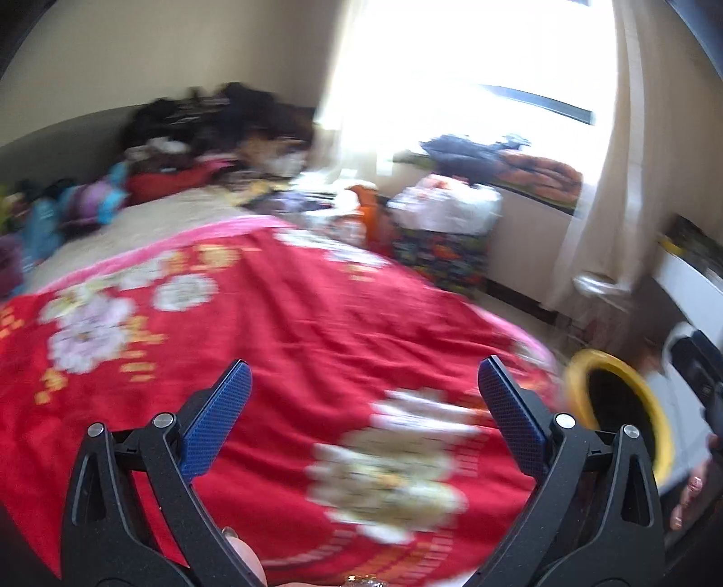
Range to the red flowered blanket seen at column 280, row 343?
Answer:
around 31.5 cm
Tell me the distance from the viewpoint to pixel column 398, row 60.
Answer:
around 157.5 cm
Which has the larger distance to the camera, pixel column 436, row 67 or pixel column 484, row 349?
Answer:
pixel column 436, row 67
Need to know if pixel column 290, row 483 is further from the camera than pixel column 308, row 316. Yes or no?
Answer:
no
I want to know how far pixel column 416, row 444 is from the red flowered blanket seen at column 280, row 343.
Answer:
around 18.9 cm
Need depth of pixel column 466, row 387 from the camera.
Answer:
around 30.4 cm
